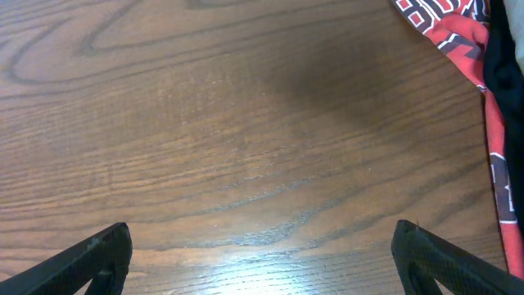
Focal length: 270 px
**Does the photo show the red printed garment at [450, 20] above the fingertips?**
yes

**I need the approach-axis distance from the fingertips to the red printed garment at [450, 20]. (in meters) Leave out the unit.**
0.147

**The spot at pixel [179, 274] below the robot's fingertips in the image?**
yes

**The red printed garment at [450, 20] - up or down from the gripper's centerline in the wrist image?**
up

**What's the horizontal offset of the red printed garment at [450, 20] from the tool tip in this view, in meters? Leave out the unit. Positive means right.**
+0.142

